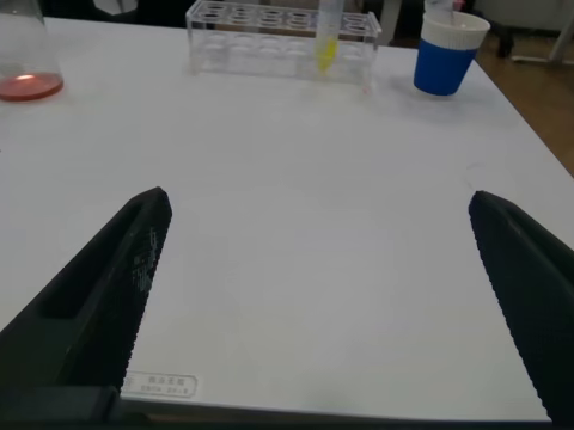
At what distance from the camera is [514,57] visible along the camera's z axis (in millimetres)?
2687

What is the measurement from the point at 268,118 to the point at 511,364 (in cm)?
32.8

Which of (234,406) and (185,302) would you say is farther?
(185,302)

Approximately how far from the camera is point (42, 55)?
0.414 meters

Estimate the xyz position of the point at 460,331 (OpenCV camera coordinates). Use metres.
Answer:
(0.116, 0.078, 0.256)

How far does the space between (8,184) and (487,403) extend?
1.299 ft

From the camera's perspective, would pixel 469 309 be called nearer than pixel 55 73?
Yes

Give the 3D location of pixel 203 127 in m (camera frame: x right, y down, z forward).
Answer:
(-0.089, -0.094, 0.419)

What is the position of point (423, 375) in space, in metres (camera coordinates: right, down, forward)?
(0.083, 0.098, 0.232)

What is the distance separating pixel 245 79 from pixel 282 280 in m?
0.327

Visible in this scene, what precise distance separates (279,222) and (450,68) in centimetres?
31.3

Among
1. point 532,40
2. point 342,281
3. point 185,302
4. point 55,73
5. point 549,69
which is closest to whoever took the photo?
point 185,302

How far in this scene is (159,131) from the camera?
16.03 inches

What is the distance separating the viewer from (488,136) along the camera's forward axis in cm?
44.3

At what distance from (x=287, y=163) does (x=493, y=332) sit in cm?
22.7

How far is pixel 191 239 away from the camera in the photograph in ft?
0.986

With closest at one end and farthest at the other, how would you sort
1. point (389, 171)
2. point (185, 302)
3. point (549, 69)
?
point (185, 302), point (389, 171), point (549, 69)

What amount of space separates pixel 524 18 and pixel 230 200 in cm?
376.2

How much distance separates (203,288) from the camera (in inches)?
10.57

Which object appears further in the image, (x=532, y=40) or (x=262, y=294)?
(x=532, y=40)

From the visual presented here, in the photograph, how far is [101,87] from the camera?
0.469m

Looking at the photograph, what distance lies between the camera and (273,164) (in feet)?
1.242

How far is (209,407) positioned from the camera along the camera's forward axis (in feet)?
0.697
